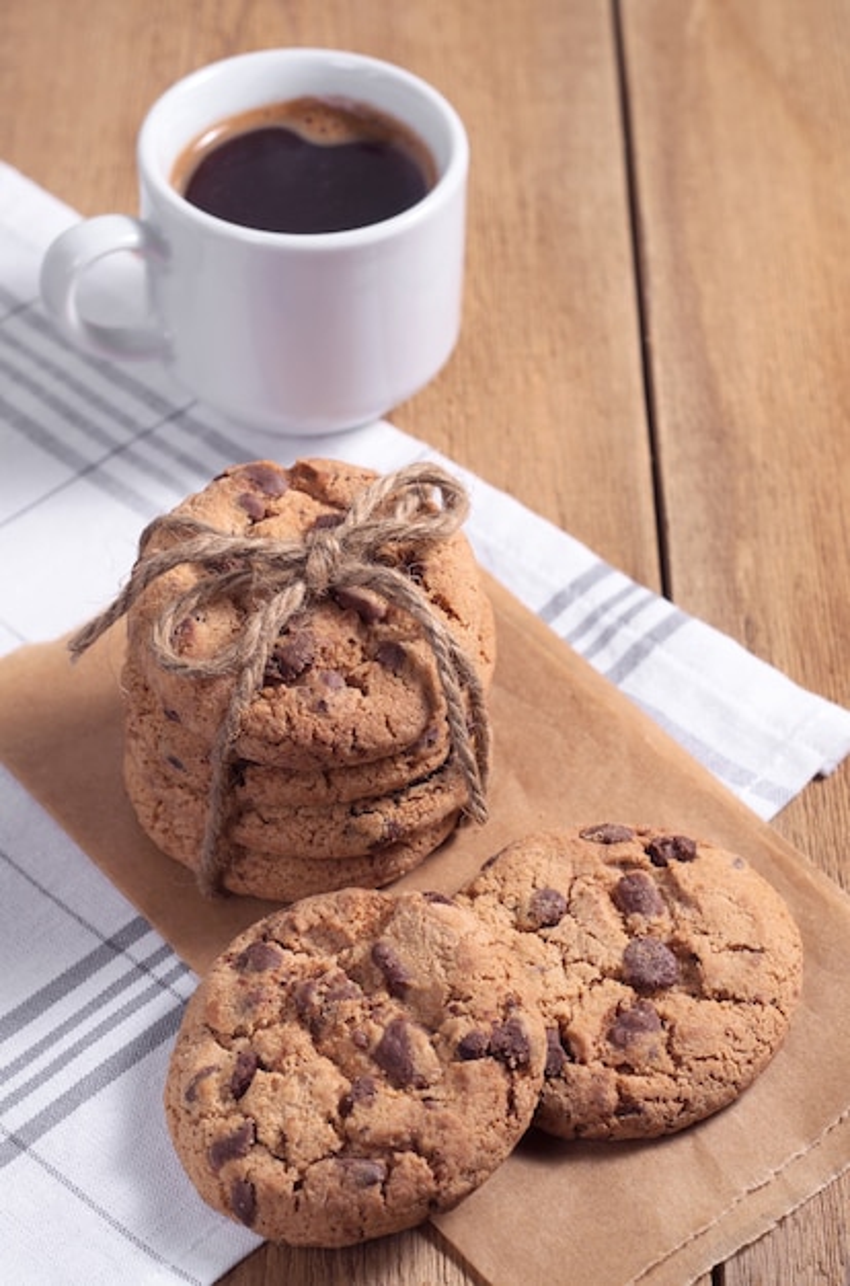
Operator: Report the longest visible dimension of the black coffee. Answer in inches. Digits only.
Robot: 2.1
Operator: Depth reading at the twine bow in inches? Digits only.
Robot: 16.9
Operator: how long the cup rim in real life
Answer in inches. Digits only.
Robot: 2.6
Operator: To grasp the twine bow, what opening width is needed in inches? Digits only.
Robot: 2.8
Operator: Please work out how wide the stack of cookie @ (308,703) is. Answer in inches. Digits only.
Robot: 2.5
Operator: Determine whether the white coffee cup is wider than 8 inches.
Robot: no
Operator: Width across the chocolate chip cookie @ (352,1067), please. Answer in inches. Digits only.
Robot: 2.5
Operator: What's the as-the-crow-flies distance from the twine bow @ (290,596) to the chocolate chip cookie @ (352,1067) in inches? Digits only.
Robot: 3.2
